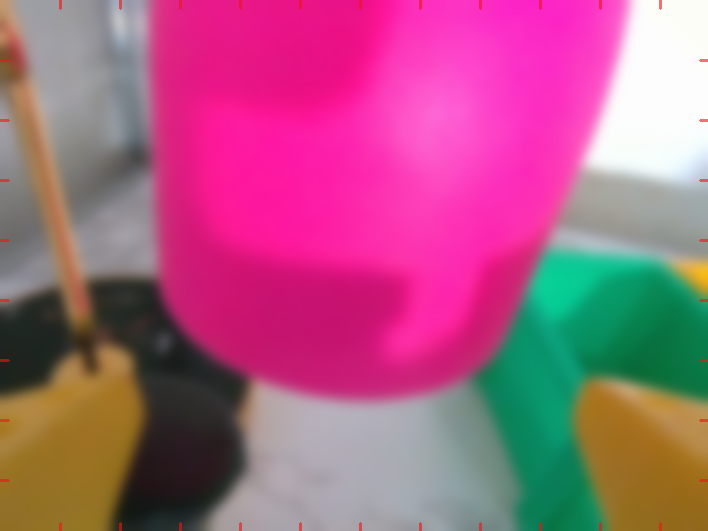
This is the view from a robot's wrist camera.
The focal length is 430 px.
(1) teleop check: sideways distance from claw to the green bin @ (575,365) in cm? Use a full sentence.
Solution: Laterally, the green bin @ (575,365) lies away from the gripper tips by 9.2cm to the right.
